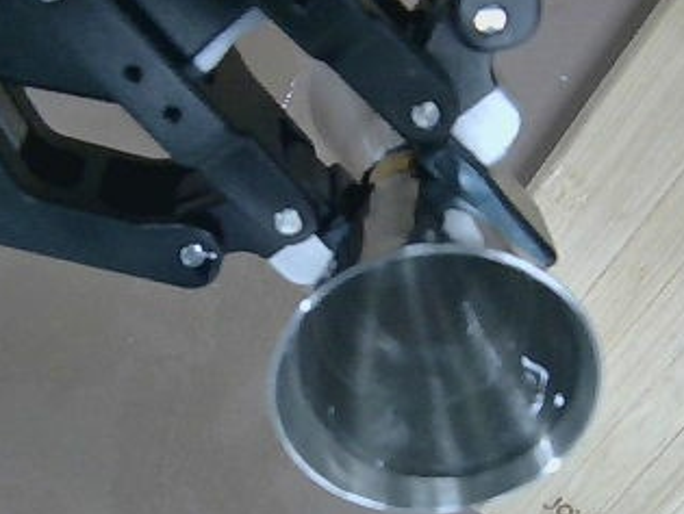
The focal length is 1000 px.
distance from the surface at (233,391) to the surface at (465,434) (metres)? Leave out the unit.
0.313
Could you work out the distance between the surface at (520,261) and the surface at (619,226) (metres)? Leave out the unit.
0.262
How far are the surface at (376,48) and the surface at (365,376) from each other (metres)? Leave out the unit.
0.053
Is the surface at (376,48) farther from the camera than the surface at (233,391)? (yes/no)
no
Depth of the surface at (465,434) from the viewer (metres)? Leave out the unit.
0.158
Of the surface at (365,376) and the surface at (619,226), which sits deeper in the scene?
surface at (619,226)
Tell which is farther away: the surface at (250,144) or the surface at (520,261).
surface at (250,144)
